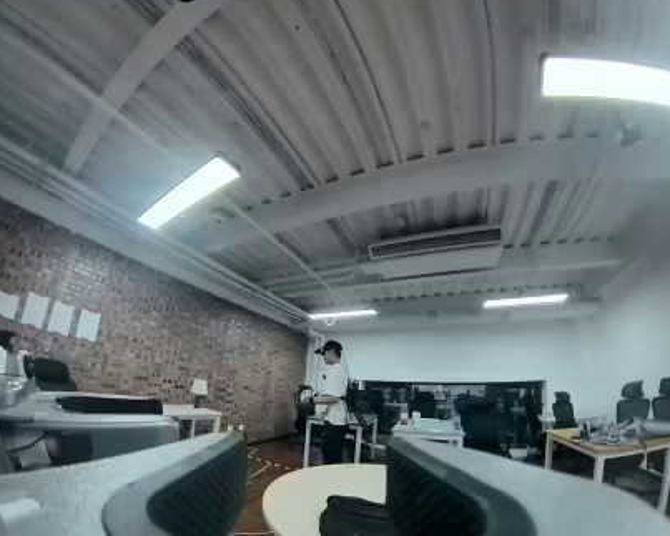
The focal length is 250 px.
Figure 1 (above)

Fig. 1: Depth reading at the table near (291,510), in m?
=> Approximately 0.65 m.
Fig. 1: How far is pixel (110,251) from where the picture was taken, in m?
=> That's 2.19 m.
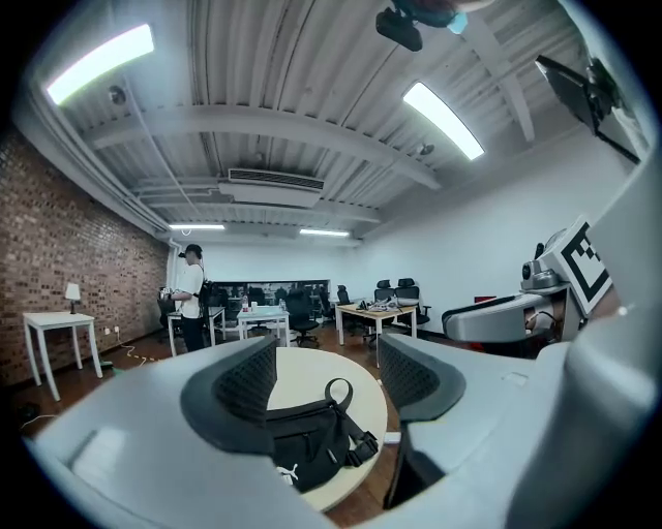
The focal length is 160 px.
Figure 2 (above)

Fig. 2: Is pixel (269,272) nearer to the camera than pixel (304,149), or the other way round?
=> Closer: pixel (304,149)
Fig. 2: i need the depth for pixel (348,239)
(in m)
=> The depth is 4.80 m.
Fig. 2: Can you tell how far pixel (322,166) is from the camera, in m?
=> About 2.25 m.
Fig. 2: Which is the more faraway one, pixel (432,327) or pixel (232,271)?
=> Looks like pixel (232,271).
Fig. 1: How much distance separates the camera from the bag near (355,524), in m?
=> It's 0.50 m away.
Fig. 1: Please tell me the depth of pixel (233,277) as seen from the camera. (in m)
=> It's about 3.31 m away.
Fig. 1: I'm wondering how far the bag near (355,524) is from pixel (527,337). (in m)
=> roughly 4.85 m
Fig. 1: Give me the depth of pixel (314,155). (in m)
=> It's 2.08 m away.
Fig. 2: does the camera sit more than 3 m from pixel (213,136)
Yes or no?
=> No.
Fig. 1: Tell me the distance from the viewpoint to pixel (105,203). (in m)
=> Around 1.79 m.
